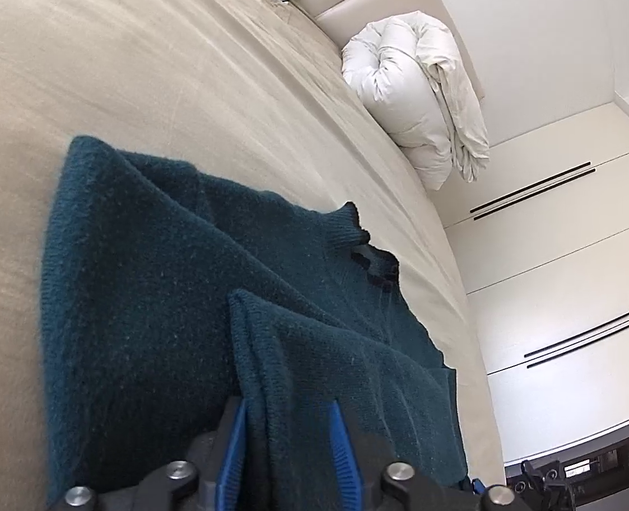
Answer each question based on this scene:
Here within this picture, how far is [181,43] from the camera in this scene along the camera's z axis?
207mm

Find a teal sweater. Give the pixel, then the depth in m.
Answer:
(152, 287), 0.105 m

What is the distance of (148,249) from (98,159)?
38mm

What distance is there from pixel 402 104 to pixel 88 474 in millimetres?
1205

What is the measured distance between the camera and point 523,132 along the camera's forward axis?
2.112 m

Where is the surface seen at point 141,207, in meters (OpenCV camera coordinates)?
(-0.060, -0.019, 0.111)

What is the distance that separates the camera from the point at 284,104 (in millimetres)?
336

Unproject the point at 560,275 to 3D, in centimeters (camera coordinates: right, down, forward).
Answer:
(139.6, 4.0, 160.8)

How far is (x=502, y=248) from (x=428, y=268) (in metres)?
1.569

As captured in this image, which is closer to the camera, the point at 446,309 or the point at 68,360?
the point at 68,360

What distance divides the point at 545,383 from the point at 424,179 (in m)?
1.188

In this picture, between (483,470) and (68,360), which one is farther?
(483,470)

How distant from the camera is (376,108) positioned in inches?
42.91

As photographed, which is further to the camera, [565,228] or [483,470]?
[565,228]

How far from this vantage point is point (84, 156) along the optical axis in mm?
99

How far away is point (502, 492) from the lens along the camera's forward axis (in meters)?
0.059

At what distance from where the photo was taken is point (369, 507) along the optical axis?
0.061 meters

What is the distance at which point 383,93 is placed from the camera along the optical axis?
1050 millimetres
